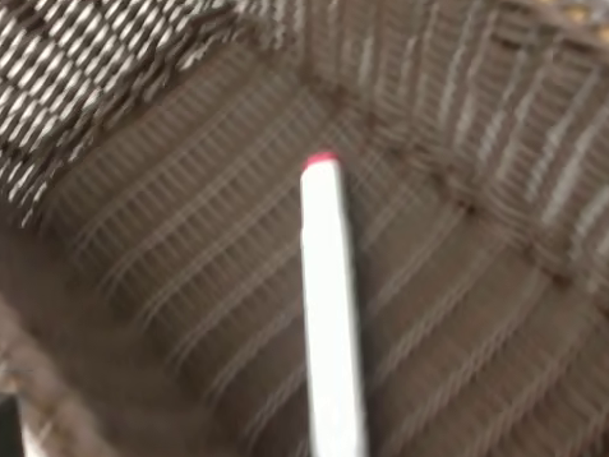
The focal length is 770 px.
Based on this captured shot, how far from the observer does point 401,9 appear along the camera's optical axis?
0.855 ft

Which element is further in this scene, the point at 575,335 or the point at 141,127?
the point at 141,127

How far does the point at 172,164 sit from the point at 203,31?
0.06 m

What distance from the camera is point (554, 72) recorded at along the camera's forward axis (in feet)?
0.74

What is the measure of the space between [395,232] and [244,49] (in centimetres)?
10.9

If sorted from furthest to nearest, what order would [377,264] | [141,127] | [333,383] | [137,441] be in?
[141,127] → [377,264] → [333,383] → [137,441]

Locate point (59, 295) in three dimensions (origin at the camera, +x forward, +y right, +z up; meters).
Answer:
(0.259, -0.082, -0.022)

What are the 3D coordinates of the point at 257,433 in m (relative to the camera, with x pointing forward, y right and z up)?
(0.276, -0.017, -0.073)

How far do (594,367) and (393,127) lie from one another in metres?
0.12

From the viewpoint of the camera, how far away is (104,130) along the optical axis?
329mm

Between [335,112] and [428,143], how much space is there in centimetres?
4.8

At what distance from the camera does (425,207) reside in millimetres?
303

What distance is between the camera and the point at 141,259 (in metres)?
0.31

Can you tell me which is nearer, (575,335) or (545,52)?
(545,52)

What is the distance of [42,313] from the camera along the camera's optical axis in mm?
229

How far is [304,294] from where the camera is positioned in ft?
0.96

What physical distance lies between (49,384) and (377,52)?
0.17 metres

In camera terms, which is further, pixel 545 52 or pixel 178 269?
pixel 178 269

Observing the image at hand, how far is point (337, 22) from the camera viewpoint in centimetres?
29.3

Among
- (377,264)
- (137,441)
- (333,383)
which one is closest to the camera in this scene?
(137,441)

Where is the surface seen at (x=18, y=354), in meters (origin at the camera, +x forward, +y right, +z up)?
(0.200, -0.074, -0.032)

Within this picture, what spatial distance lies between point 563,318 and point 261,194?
12.5cm

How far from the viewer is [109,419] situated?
0.20 meters
